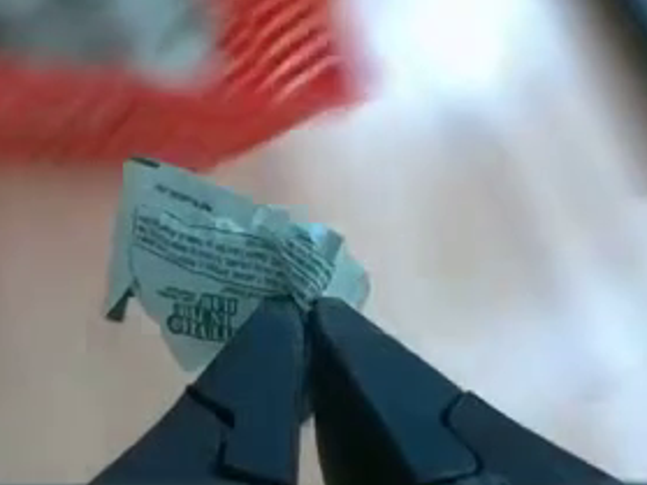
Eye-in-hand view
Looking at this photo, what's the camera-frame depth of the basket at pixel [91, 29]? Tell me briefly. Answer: Approximately 18.0 centimetres.
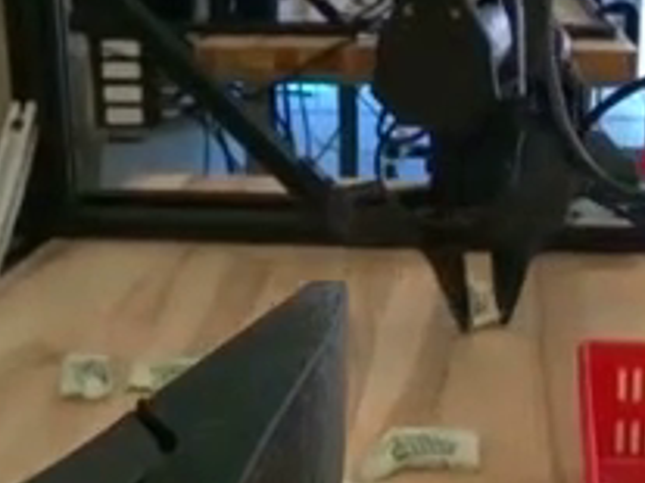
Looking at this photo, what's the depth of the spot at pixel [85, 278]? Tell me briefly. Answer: Approximately 73.2 centimetres.
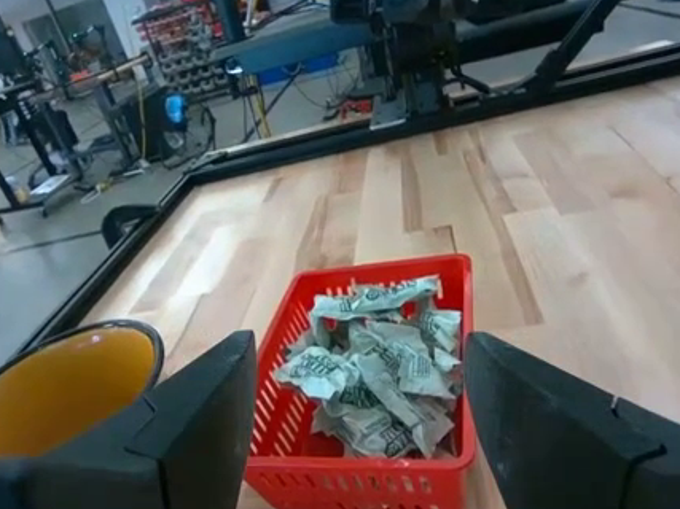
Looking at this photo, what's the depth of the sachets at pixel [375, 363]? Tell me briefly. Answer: Approximately 24.8 centimetres.
